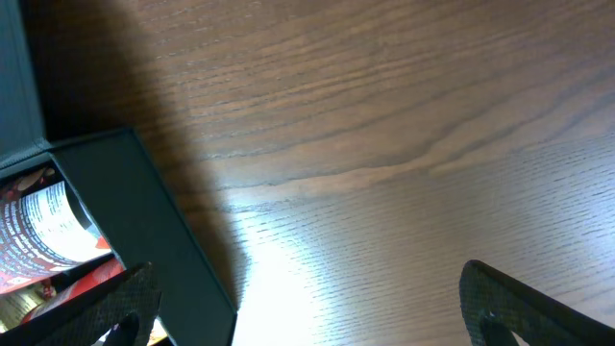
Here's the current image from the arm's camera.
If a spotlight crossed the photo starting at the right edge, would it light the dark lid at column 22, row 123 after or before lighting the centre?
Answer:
After
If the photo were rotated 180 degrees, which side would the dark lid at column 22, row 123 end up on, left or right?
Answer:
Right
